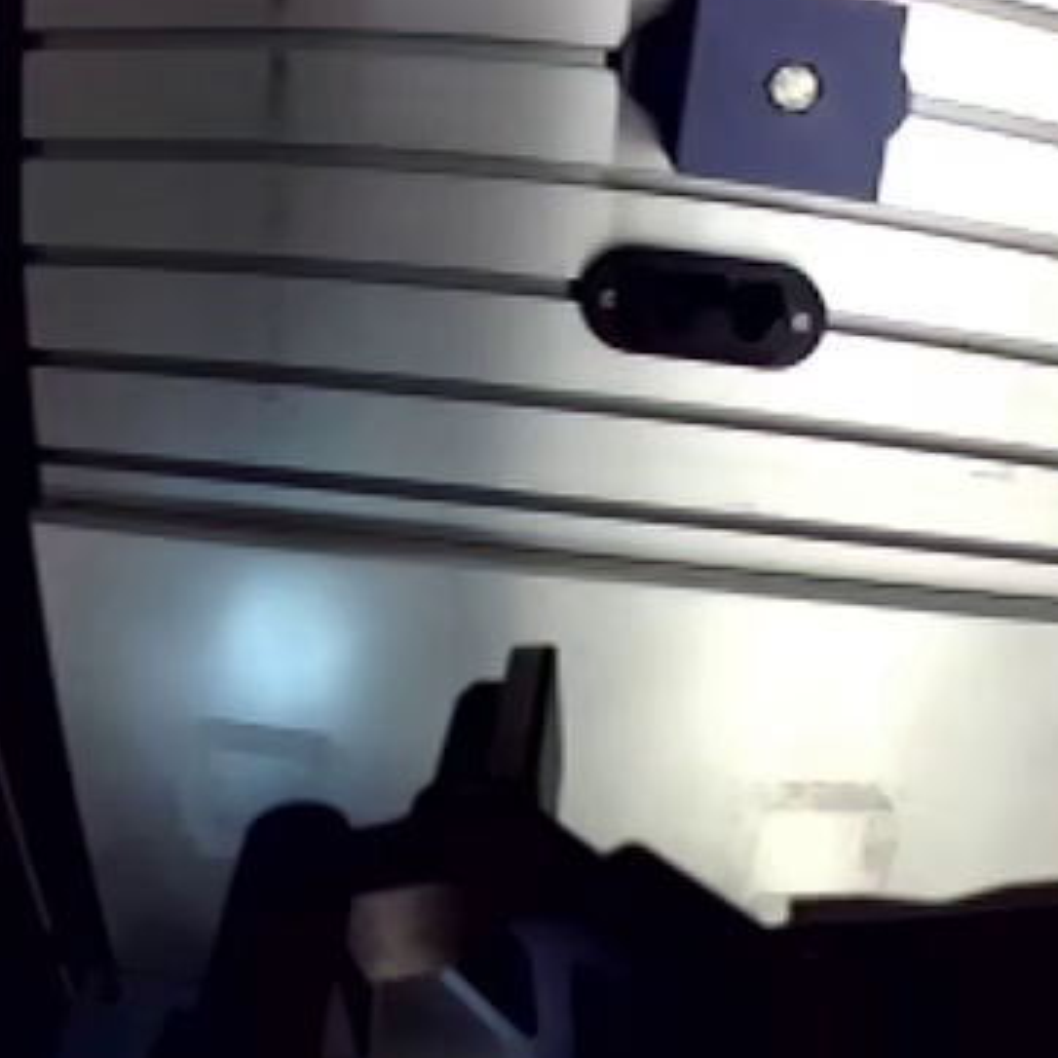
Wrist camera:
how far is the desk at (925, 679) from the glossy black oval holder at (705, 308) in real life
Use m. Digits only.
0.223
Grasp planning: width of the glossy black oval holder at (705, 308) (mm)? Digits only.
46
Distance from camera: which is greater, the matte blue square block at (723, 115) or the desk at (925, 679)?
desk
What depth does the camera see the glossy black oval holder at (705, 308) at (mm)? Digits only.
457
